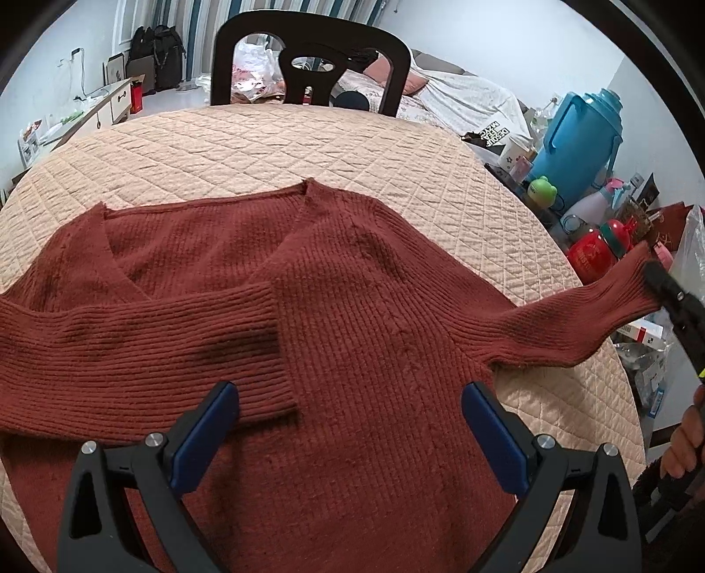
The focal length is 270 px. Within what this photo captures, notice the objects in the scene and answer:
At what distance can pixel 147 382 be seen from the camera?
101mm

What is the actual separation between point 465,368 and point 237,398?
0.437 ft

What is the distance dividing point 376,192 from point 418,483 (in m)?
0.244

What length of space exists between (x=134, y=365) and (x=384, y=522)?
0.481 ft

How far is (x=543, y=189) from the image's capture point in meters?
0.391

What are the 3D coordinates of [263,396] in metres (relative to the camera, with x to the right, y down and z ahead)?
(-0.040, 0.044, 0.118)

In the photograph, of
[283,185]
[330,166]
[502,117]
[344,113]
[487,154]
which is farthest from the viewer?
[502,117]

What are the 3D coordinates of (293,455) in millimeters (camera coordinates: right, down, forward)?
(-26, 71, 111)

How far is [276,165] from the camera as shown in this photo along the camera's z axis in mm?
236

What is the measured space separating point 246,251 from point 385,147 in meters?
0.264

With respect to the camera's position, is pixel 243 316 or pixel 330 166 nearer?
pixel 243 316

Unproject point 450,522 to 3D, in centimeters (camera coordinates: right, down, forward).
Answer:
(5.7, 12.1, 10.5)

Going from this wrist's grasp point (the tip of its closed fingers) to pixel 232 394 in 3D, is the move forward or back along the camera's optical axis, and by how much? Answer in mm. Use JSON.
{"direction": "back", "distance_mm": 28}

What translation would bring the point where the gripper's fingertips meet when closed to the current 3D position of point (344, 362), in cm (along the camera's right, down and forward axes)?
(-0.1, -0.3, 1.2)

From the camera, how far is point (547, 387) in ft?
0.599

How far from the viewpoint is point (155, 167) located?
19.6cm

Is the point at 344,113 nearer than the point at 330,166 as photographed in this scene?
No

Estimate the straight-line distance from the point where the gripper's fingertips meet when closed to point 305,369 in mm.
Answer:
22

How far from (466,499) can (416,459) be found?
0.044 m

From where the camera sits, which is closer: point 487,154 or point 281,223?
point 281,223

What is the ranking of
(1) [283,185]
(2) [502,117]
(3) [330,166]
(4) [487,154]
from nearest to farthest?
(1) [283,185] → (3) [330,166] → (4) [487,154] → (2) [502,117]

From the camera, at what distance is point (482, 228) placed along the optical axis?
10.95 inches

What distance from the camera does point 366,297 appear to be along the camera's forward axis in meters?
0.169

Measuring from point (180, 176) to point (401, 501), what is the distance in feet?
0.970

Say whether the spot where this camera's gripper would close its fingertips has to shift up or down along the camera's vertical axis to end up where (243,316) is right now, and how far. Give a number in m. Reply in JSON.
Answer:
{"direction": "up", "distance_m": 0.028}

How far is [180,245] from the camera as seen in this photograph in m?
0.154

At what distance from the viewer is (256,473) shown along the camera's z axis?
0.334 feet
